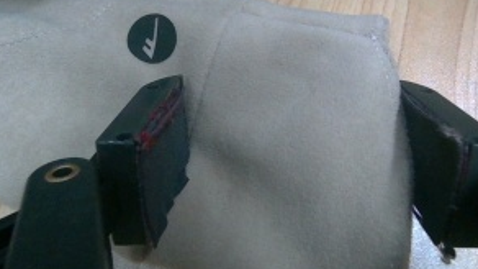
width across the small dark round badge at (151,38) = 16 mm
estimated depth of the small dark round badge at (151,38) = 113 mm
